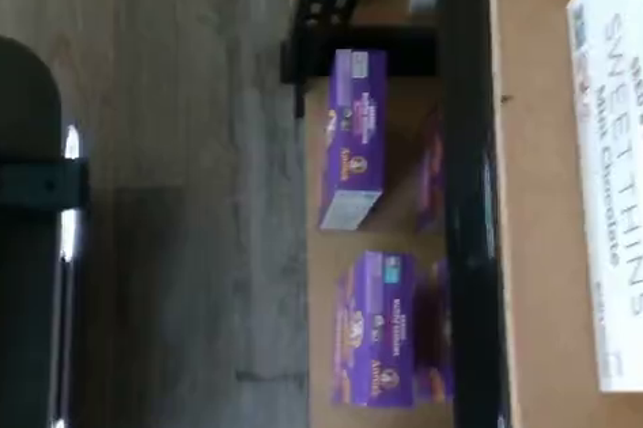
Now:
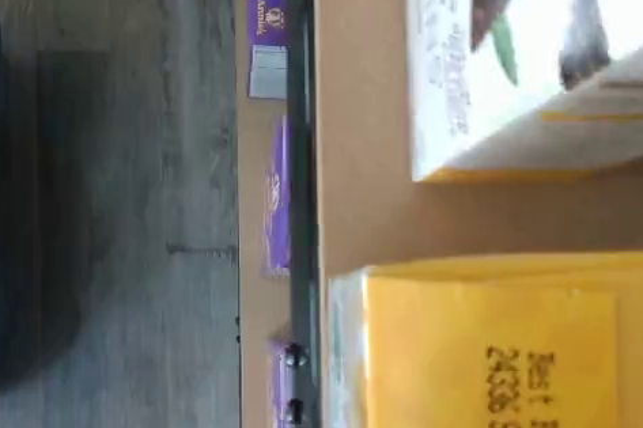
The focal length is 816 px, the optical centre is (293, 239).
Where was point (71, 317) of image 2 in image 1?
out of view
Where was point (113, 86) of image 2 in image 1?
[186, 219]
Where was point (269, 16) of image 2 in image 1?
[353, 164]
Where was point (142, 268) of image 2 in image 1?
[212, 396]
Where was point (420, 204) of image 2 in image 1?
[609, 410]
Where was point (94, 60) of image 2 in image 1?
[168, 194]
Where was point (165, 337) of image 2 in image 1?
out of view
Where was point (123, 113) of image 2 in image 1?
[195, 244]
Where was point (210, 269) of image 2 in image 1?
[278, 397]
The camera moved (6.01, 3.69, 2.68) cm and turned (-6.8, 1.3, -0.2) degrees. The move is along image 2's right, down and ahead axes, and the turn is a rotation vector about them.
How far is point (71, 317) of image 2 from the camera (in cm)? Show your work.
In image 1: out of view, so can't triangulate
Depth ≈ 98.6 cm
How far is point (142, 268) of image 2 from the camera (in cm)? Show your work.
In image 1: (212, 396)
Lens distortion: small
Corrected for the turn = (212, 396) rotated by (6.8, -1.3, 0.2) degrees = (194, 297)
Disparity in x = 194 - 142 = 52 px
Pixels from centre = 194 - 293 = -99 px
Depth = (focal length · move right - pixels from centre · move ahead) / disparity = (816 · 6.01 - (-99) · 2.68) / 52 = (4904.16 - (-265.32)) / 52 = 5169.48 / 52 = 99.4 cm
